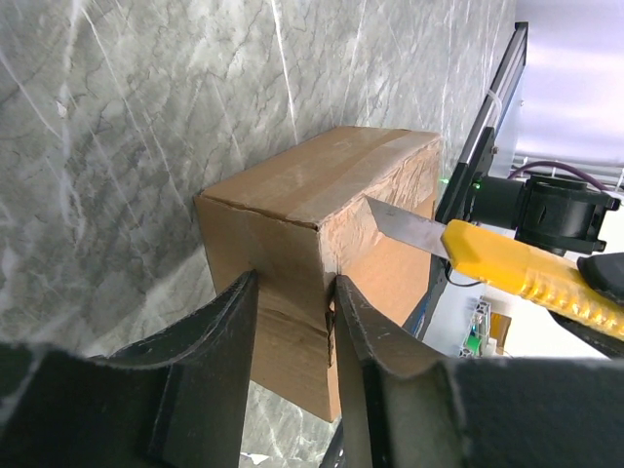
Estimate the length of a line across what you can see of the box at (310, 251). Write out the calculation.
True size: about 13.3 cm
Edge pixels: (296, 403), (321, 135)
Size in pixels = sqrt((321 - 296)^2 + (403 - 135)^2) = 269 px
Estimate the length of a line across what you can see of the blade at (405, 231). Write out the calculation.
True size: about 1.1 cm
Edge pixels: (402, 242), (412, 213)
Size in pixels = sqrt((412 - 402)^2 + (242 - 213)^2) = 31 px
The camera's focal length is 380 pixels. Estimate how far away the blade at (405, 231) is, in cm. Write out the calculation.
Depth = focal length * true size / size in pixels = 380 * 1.1 / 31 = 13.5 cm
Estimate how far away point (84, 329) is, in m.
0.128
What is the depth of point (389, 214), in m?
0.139
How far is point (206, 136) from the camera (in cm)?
15.0
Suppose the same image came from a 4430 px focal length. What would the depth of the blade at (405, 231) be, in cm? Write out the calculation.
Depth = focal length * true size / size in pixels = 4430 * 1.1 / 31 = 157.2 cm
